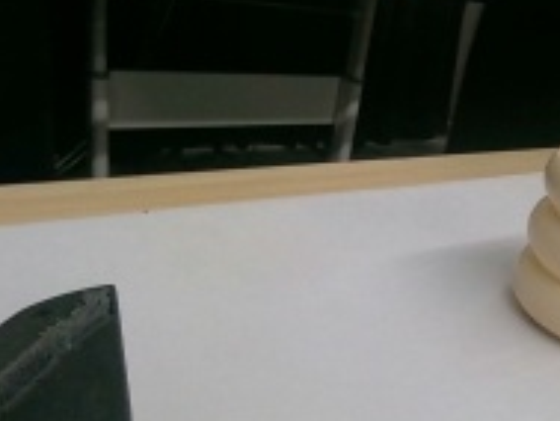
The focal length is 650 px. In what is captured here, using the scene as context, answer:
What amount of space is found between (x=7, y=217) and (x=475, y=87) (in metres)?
1.504

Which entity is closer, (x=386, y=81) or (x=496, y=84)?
(x=496, y=84)

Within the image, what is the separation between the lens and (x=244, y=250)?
0.393m

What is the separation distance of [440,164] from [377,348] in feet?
1.179

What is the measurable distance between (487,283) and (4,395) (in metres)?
0.362

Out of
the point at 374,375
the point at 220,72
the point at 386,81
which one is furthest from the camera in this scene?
the point at 386,81

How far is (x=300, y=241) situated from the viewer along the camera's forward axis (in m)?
0.411

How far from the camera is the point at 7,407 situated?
6.4 cm

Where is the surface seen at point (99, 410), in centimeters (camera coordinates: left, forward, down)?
(2.1, 8.0, 2.4)

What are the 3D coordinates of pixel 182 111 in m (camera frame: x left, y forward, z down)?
(0.251, 1.808, -0.261)

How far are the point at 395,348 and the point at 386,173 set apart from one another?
299 mm

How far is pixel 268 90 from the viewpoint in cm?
189.5

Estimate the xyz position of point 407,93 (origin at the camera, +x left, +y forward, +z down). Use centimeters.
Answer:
(-50.3, 251.8, -45.7)

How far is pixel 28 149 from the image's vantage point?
4.750 feet

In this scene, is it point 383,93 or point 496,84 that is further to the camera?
point 383,93

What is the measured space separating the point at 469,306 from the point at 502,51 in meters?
1.430

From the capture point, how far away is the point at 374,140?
2545 mm

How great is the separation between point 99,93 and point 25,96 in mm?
244

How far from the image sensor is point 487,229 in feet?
1.513

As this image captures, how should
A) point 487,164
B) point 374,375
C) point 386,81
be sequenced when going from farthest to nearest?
point 386,81 > point 487,164 > point 374,375

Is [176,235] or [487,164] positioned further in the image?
[487,164]

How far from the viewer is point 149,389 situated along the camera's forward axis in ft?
0.915

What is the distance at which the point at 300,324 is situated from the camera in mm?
331
